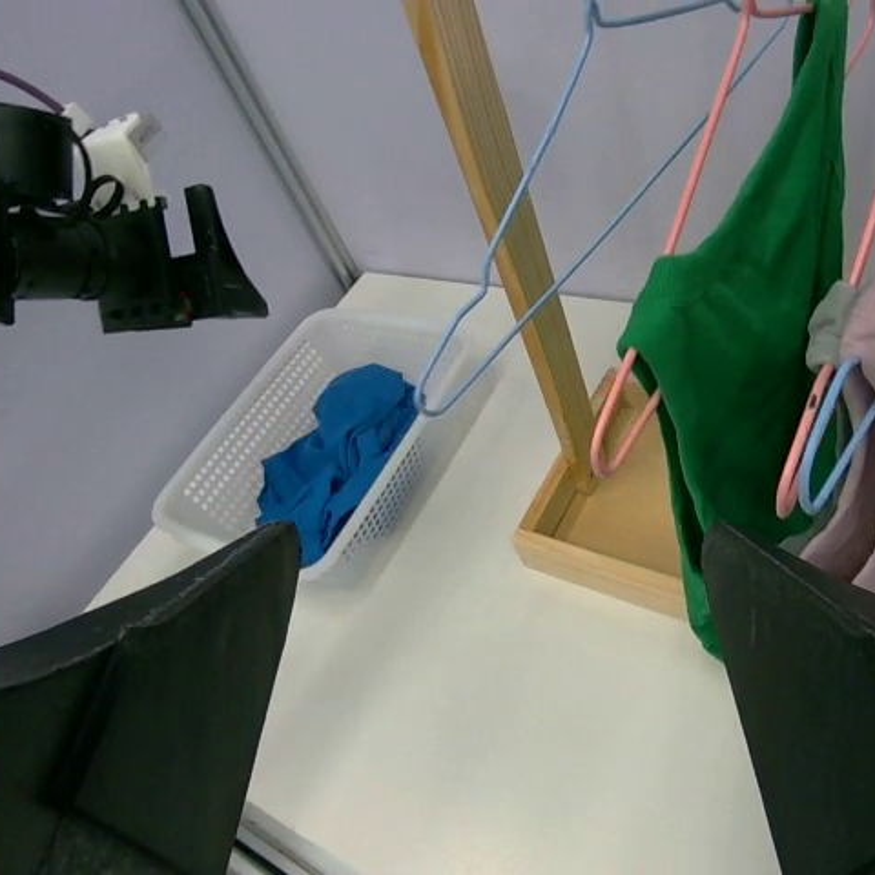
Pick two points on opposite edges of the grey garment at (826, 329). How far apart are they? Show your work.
Real span ~ 3.8 cm
Endpoints: (815, 371), (840, 282)
Apparent span = sqrt((840 - 815)**2 + (371 - 282)**2) = 92 px
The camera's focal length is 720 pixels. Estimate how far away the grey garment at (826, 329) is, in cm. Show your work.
Distance = focal length * real span / apparent span = 720 * 3.8 / 92 = 29.7 cm
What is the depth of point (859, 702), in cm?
8.5
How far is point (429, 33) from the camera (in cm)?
39.9
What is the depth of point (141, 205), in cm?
52.4
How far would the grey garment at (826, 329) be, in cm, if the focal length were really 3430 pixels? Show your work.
Distance = focal length * real span / apparent span = 3430 * 3.8 / 92 = 141.7 cm
